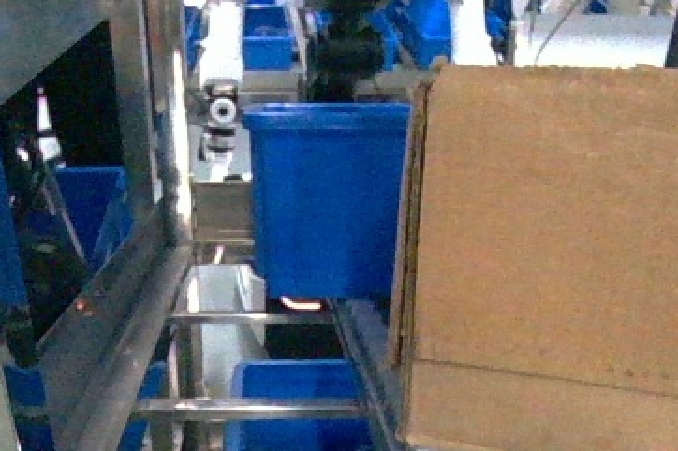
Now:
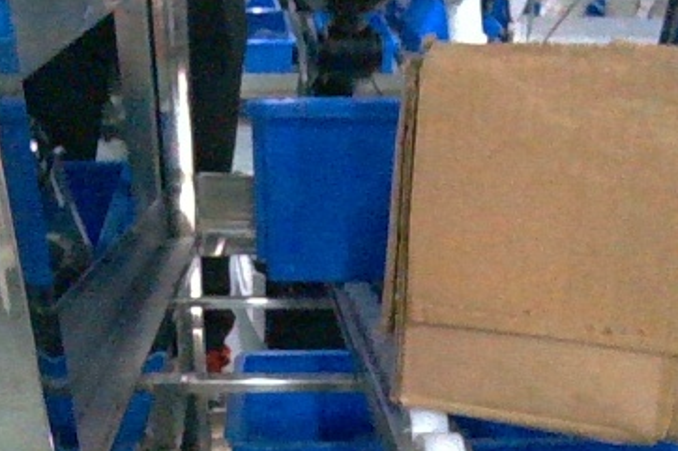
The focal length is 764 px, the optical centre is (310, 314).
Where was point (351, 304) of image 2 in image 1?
[353, 323]
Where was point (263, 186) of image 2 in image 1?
[261, 200]
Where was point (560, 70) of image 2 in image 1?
[581, 96]
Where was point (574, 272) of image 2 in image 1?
[593, 310]
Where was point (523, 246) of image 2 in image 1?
[539, 281]
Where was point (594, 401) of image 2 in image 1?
[613, 444]
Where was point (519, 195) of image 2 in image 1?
[535, 228]
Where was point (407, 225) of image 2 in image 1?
[414, 256]
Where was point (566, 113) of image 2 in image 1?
[586, 142]
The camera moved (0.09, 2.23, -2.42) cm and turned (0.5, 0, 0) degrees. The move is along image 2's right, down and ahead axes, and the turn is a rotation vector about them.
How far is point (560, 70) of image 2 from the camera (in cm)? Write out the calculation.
Same point in image 1: (581, 96)
Lens distortion: small
Without the rotation = (581, 96) rotated by (-0.5, 0, 0) degrees = (580, 103)
Disparity in y = 103 − 70 = 33 px
Pixels from centre = 103 − 314 = -211 px
Depth = (focal length × move down − pixels from centre × move ahead) / disparity = (764 × 2.23 − (-211) × (-2.42)) / 33 = (1703.72 − 510.62) / 33 = 1193.1 / 33 = 36.2 cm
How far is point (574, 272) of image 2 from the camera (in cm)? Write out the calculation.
Same point in image 1: (593, 310)
Lens distortion: small
Without the rotation = (593, 310) rotated by (-0.5, 0, 0) degrees = (593, 317)
Disparity in y = 317 − 272 = 45 px
Pixels from centre = 317 − 314 = 3 px
Depth = (focal length × move down − pixels from centre × move ahead) / disparity = (764 × 2.23 − 3 × (-2.42)) / 45 = (1703.72 − (-7.26)) / 45 = 1710.98 / 45 = 38.0 cm
